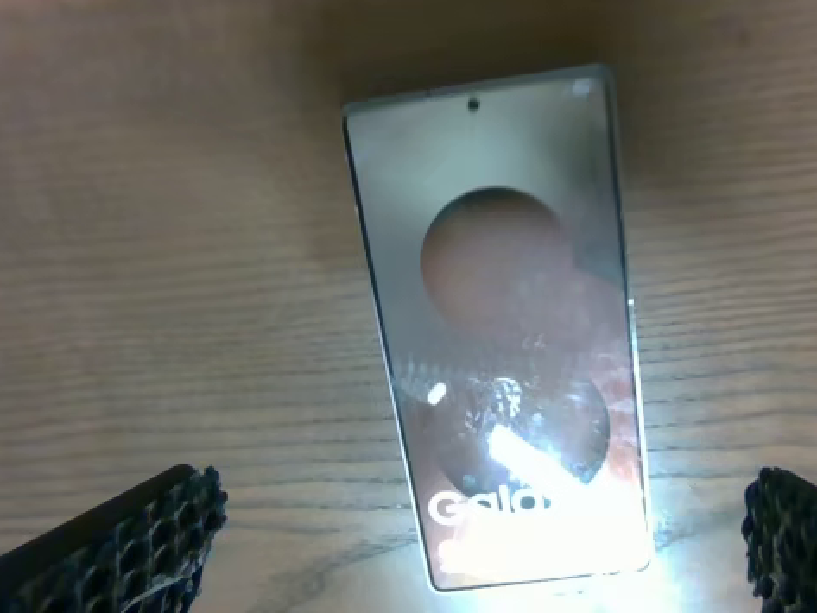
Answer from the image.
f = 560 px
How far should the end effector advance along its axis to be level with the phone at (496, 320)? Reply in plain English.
Along the gripper's pointing direction, the phone at (496, 320) lies ahead of the fingertips by 0.071 m.
